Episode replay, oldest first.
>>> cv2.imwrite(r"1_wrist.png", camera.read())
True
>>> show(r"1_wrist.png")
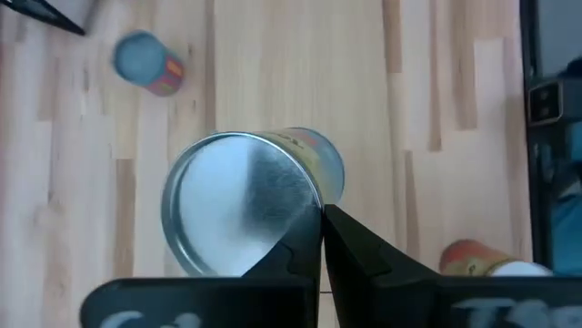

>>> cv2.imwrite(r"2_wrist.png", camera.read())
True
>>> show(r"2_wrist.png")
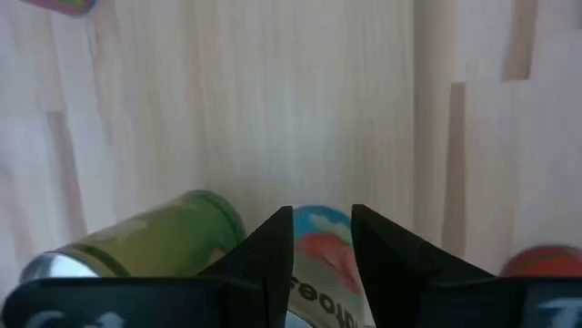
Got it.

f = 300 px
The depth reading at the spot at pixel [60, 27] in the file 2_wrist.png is 11.2 inches.
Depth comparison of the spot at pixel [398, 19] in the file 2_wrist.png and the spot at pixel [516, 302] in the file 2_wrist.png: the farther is the spot at pixel [398, 19] in the file 2_wrist.png.
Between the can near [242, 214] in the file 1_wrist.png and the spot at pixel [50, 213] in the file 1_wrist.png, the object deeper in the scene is the spot at pixel [50, 213] in the file 1_wrist.png.
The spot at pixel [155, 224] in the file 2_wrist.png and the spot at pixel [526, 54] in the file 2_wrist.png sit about 9.7 inches from each other.
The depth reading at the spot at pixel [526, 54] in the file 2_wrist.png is 7.0 inches.
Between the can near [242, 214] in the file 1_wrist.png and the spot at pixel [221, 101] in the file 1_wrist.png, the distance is 11.5 inches.
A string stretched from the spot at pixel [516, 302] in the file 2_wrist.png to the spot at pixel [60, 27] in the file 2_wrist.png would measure 15.3 inches.
